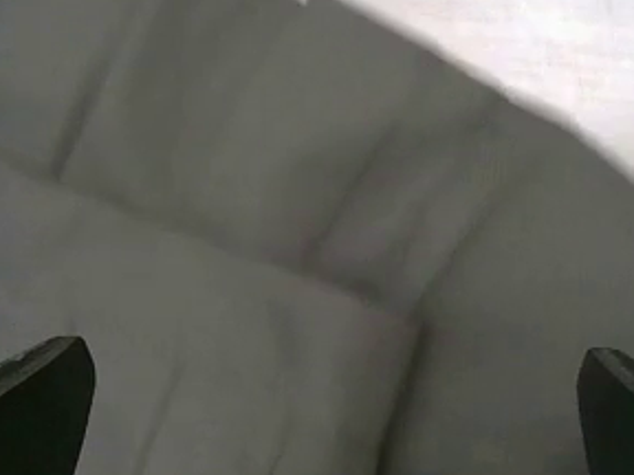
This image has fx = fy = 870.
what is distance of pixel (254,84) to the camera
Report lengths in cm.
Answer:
Pixel (254,84) sits about 30.4 centimeters away.
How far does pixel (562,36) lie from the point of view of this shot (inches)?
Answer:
I'd say 10.8 inches.
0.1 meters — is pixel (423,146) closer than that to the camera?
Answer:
no
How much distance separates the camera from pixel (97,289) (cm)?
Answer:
Roughly 31.2 centimeters.
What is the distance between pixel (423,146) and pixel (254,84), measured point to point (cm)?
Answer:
About 6.4 centimeters, straight-line.
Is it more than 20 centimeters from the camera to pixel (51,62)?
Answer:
yes
